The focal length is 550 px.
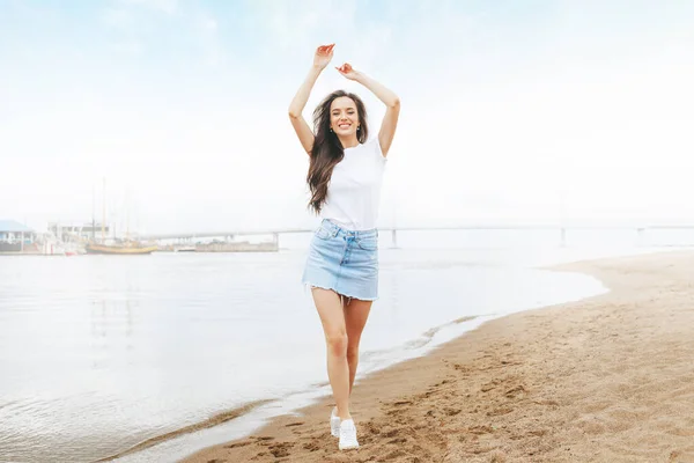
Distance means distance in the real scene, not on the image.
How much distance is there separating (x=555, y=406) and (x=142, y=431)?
8.37 ft

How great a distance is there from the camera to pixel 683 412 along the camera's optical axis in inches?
104

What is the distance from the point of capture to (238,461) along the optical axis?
110 inches

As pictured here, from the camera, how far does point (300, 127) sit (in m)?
2.90

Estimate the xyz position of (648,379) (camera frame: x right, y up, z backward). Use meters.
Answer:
(1.80, -0.88, -3.29)

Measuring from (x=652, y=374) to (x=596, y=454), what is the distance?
139 centimetres

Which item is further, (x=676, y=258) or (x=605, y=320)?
(x=676, y=258)

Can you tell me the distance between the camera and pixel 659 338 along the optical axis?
4.50 metres

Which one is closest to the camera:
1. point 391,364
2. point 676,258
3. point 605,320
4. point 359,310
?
point 359,310

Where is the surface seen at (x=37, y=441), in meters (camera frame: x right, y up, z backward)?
(-1.89, -1.28, -3.37)

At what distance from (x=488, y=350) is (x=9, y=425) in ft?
13.5

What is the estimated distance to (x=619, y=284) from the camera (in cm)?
1298

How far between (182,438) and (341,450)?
125 centimetres

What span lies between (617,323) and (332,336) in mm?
4419

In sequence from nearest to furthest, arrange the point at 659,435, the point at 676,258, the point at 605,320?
the point at 659,435, the point at 605,320, the point at 676,258

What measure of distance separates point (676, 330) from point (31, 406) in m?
5.31

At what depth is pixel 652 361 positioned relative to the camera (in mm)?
3725

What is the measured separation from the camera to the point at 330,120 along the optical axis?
291cm

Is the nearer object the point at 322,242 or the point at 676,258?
the point at 322,242

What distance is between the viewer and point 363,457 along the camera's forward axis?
2561 mm

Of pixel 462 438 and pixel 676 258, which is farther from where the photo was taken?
pixel 676 258

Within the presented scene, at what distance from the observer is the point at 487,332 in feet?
22.5

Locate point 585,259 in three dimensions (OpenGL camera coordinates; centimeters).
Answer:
(1228, -146, -2839)
